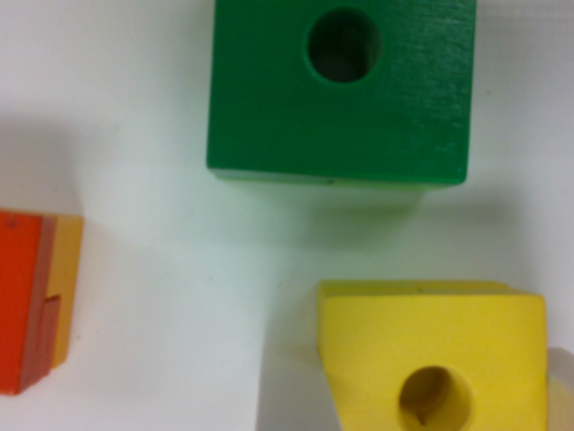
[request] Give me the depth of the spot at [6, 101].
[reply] ~14.8 cm.
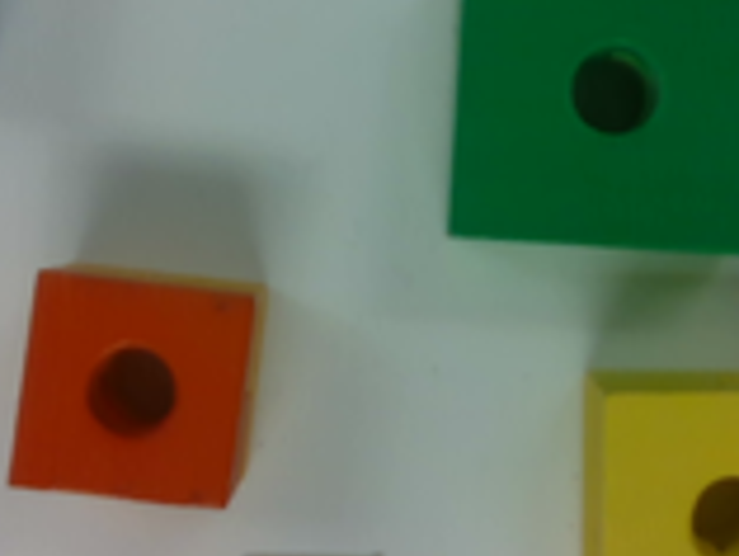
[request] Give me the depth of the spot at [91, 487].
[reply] ~26.6 cm.
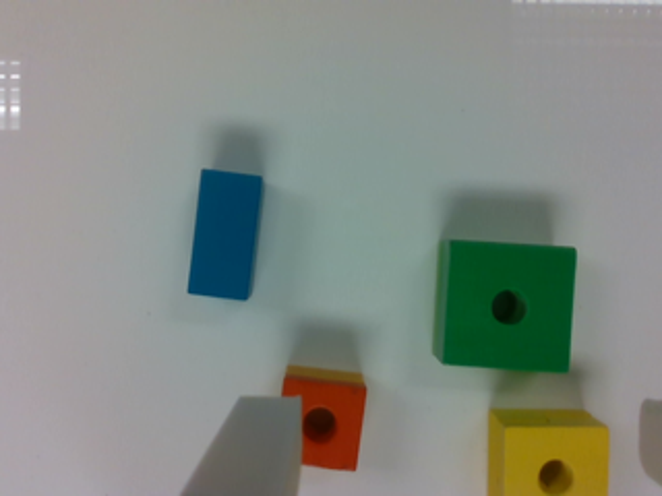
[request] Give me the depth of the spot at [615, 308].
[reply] ~32.6 cm.
